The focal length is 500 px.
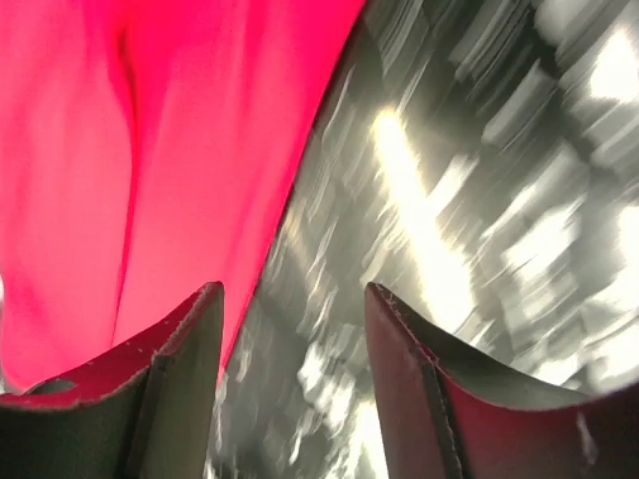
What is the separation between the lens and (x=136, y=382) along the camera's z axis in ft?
0.25

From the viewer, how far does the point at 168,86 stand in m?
0.25

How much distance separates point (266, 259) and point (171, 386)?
0.20 meters

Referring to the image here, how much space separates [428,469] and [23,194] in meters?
0.36

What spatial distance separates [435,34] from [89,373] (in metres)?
0.18

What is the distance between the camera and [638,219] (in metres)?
0.20

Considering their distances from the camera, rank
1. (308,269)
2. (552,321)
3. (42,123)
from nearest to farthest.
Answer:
(552,321) < (308,269) < (42,123)

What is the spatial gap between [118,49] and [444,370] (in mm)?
245

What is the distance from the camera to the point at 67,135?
0.30 metres

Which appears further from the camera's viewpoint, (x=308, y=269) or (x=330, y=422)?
(x=330, y=422)

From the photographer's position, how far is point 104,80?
0.27 m

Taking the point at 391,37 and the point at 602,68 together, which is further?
the point at 391,37

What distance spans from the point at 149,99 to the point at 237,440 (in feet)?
0.85

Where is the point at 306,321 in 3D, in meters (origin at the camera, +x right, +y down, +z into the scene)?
(-0.008, 0.049, 0.295)

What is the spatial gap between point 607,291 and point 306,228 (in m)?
0.14

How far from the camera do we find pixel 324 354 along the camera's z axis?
0.30m

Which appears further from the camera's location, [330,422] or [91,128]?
[330,422]

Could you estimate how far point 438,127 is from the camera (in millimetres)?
214

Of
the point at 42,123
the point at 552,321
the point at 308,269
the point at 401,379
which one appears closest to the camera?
the point at 401,379

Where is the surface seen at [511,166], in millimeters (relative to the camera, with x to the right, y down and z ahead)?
(80, -31, 209)

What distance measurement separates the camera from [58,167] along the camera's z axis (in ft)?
1.04

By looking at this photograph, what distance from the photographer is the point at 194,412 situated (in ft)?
0.36

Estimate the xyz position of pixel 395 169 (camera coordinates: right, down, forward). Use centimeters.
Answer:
(3.5, -3.2, 23.1)
